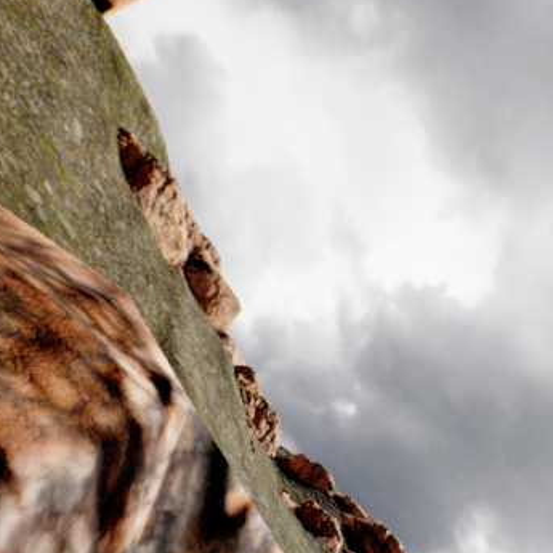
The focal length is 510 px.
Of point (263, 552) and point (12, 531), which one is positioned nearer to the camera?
point (12, 531)

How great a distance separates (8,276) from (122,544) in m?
1.99

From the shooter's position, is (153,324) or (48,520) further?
(153,324)

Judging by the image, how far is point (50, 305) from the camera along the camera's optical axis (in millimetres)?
3816

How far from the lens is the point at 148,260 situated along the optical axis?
4903 centimetres

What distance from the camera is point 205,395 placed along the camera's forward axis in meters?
40.0

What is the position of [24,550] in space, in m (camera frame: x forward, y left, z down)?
(2.51, 1.23, 1.36)

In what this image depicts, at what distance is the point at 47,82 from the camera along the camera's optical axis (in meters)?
45.2

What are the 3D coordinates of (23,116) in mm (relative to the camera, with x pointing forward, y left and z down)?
(36978, 15467, -9439)

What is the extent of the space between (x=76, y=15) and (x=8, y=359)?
243ft

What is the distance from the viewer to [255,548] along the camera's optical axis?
4.80 meters

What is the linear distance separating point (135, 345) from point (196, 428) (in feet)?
2.92

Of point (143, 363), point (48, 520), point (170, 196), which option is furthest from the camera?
point (170, 196)

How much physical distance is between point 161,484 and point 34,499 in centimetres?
169

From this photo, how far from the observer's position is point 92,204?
42.8 meters

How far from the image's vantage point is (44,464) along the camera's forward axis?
2695 mm

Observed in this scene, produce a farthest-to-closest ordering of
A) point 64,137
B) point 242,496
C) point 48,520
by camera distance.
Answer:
1. point 64,137
2. point 242,496
3. point 48,520

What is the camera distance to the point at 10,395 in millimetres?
2876

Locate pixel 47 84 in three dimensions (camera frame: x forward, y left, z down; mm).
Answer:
(44966, 16896, -13860)

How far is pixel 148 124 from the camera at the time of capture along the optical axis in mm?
81919

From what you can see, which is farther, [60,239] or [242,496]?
[60,239]

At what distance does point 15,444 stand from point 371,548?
64.4 meters

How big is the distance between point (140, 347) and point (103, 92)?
68809 millimetres
